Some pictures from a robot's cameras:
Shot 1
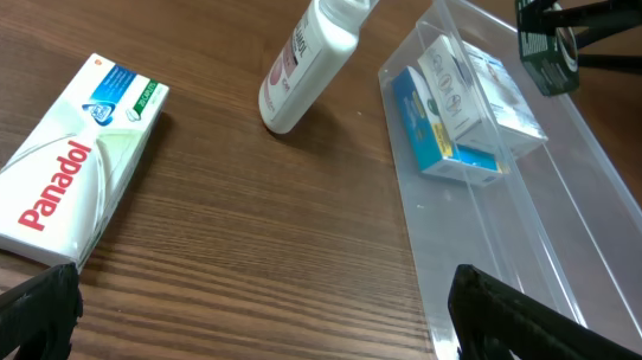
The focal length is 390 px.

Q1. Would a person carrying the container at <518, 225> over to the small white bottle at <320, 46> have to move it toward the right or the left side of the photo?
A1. left

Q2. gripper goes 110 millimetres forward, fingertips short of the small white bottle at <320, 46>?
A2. Yes

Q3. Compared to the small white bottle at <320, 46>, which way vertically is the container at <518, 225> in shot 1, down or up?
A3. down

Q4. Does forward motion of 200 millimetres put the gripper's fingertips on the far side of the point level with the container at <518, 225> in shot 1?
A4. Yes

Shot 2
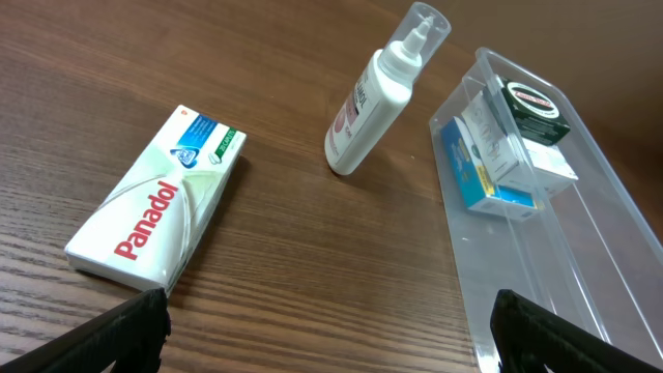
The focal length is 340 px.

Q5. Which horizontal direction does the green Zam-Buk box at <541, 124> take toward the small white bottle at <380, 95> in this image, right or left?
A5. left

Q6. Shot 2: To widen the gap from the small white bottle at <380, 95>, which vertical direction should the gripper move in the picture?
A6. down

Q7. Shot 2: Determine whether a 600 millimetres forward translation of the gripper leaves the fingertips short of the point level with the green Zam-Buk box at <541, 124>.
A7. No

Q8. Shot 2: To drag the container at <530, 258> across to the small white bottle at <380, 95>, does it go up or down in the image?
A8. up

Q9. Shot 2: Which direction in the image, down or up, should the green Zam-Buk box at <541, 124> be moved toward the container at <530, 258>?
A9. down

